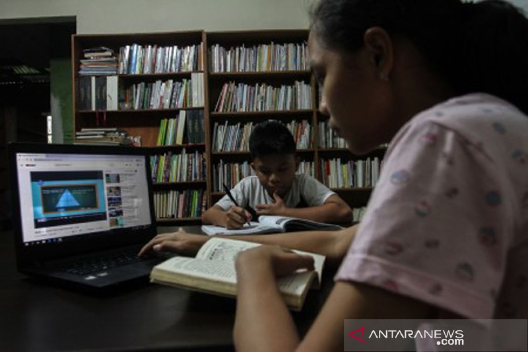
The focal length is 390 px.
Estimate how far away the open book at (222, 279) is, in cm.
60.9
